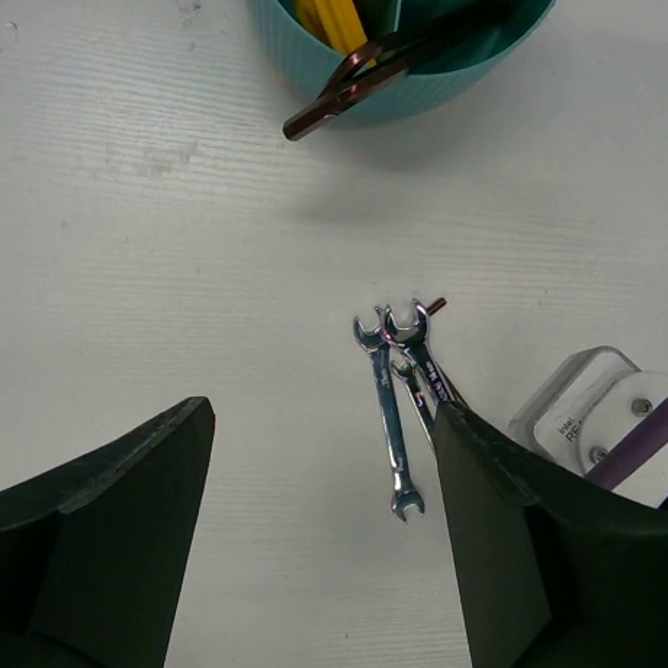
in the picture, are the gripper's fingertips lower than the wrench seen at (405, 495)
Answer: No.
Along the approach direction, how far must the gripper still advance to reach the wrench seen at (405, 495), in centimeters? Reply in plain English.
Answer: The approach-axis offset between the TCP and the wrench seen at (405, 495) is 7 centimeters.
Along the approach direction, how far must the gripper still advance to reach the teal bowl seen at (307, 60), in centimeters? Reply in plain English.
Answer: The approach-axis offset between the TCP and the teal bowl seen at (307, 60) is 17 centimeters.
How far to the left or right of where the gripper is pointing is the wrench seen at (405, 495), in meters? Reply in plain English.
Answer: The lateral move that lines the hand up with the wrench seen at (405, 495) is 0.04 meters right.
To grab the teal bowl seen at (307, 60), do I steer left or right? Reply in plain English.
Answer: The side of the gripper that the teal bowl seen at (307, 60) is on is the left.
